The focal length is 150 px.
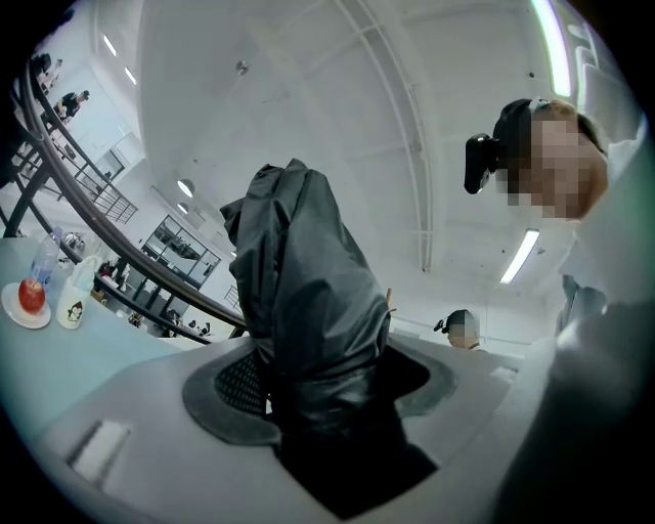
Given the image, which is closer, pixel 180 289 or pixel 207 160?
pixel 180 289

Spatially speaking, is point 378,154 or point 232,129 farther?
point 232,129

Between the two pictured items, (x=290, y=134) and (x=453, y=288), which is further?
(x=453, y=288)

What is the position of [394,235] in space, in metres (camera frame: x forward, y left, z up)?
(3.291, -1.597, 0.508)

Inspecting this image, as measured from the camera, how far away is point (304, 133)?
2.270m

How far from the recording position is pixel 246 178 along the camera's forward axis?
3.745 metres

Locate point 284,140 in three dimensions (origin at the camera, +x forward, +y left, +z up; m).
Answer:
(2.523, 0.766, 2.281)

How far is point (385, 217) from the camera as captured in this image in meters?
3.027

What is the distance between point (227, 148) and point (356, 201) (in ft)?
11.091

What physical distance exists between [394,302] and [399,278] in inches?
24.91

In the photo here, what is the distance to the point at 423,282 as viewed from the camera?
3391mm

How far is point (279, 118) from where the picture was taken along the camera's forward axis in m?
2.130

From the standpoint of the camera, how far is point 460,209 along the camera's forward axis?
199.5 cm

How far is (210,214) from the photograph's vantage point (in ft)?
17.290

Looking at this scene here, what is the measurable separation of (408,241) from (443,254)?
83.8 centimetres

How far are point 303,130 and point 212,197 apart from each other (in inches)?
187.99

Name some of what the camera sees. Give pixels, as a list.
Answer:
- umbrella [306,287]

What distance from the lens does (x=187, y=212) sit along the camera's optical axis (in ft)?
15.714
